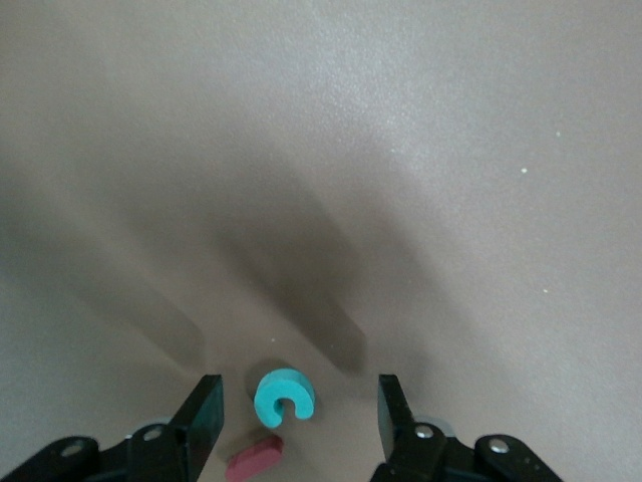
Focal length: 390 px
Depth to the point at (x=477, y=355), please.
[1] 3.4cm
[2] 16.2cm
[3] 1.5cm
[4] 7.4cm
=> [2]
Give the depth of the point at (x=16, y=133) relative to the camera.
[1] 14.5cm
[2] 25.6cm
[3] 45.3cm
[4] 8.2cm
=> [1]
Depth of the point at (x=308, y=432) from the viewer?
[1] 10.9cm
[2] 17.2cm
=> [2]
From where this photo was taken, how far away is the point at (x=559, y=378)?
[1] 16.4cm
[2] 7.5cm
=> [1]
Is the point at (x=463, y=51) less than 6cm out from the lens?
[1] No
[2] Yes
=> [1]
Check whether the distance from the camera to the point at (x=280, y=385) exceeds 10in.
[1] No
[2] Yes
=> [1]
